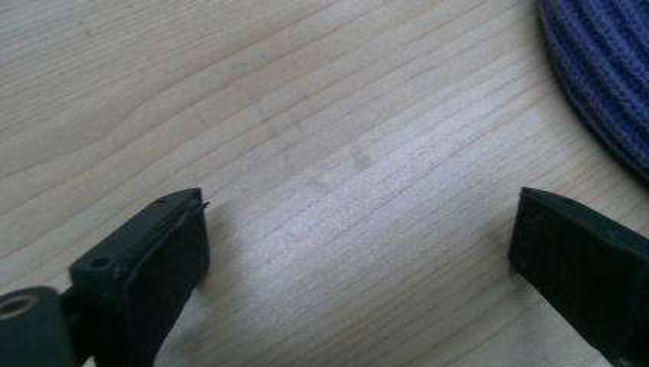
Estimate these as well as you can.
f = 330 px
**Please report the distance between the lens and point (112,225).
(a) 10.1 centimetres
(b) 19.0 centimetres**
(a) 10.1 centimetres

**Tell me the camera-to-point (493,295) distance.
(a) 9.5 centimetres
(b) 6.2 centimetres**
(a) 9.5 centimetres

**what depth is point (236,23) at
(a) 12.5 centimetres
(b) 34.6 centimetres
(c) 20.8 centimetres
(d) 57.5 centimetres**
(a) 12.5 centimetres

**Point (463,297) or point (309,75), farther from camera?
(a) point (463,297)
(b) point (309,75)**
(b) point (309,75)

